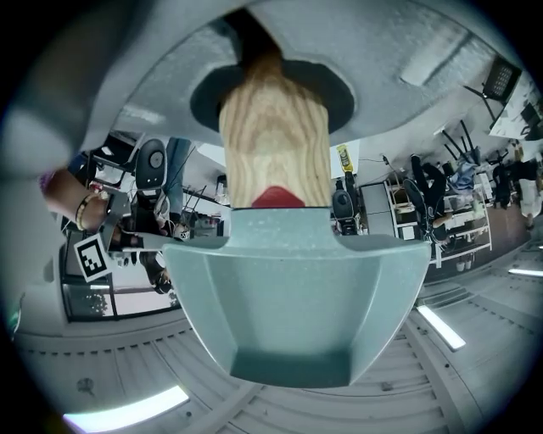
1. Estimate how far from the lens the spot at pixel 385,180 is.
Measured from the camera, the spot at pixel 385,180 is 2.23 m away.
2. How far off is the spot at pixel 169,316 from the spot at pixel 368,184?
The 3D distance between the spot at pixel 368,184 and the spot at pixel 169,316 comes to 5.18 m.
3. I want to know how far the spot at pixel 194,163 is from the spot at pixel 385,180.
The distance from the spot at pixel 194,163 to the spot at pixel 385,180 is 3.75 m.
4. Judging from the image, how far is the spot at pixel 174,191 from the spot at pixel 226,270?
A string stretched from the spot at pixel 174,191 to the spot at pixel 226,270 would measure 1.33 m.
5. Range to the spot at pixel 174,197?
The camera sees the spot at pixel 174,197 at a depth of 1.04 m.
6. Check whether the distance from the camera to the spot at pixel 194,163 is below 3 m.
yes
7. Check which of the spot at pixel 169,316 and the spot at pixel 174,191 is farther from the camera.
Comparing the spot at pixel 174,191 and the spot at pixel 169,316, the more distant object is the spot at pixel 169,316.
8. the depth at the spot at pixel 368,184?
The spot at pixel 368,184 is at a depth of 2.46 m.
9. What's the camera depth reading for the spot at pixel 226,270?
The spot at pixel 226,270 is at a depth of 0.13 m.
